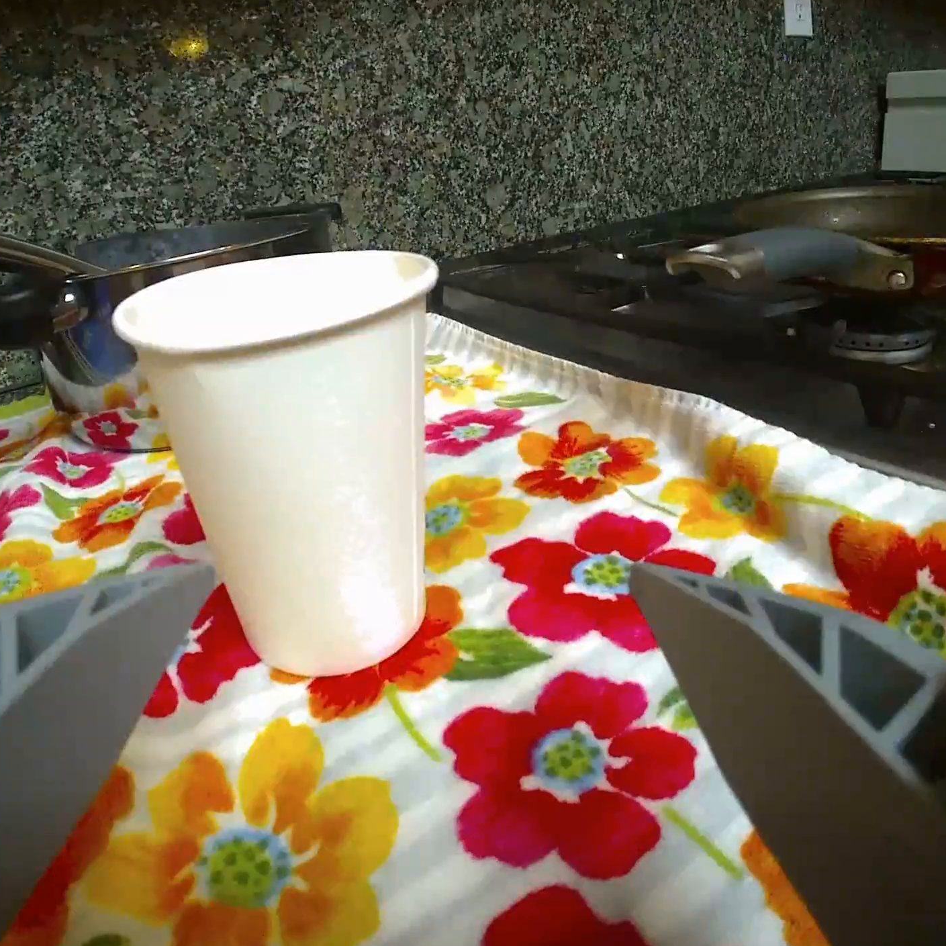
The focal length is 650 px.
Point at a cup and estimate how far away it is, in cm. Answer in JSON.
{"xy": [296, 462], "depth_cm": 14.8}
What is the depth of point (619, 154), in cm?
78.3
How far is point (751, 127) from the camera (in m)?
0.882
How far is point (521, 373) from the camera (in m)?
0.383
